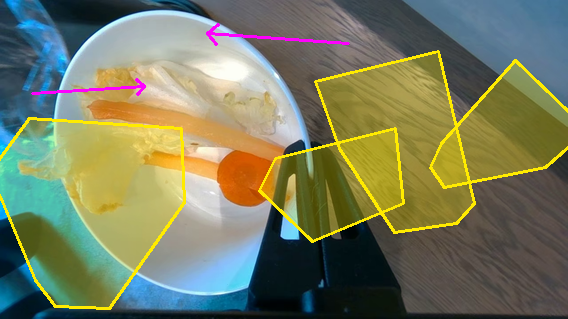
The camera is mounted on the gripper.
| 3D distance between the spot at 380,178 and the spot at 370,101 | 0.144 m |
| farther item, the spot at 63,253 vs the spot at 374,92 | the spot at 63,253 |
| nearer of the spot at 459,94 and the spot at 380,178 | the spot at 459,94 |
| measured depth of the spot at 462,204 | 0.496 m |
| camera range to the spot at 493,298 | 0.532 m |
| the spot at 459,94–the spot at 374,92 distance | 0.129 m |
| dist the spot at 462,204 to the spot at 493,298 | 0.205 m |
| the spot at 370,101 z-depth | 0.492 m |
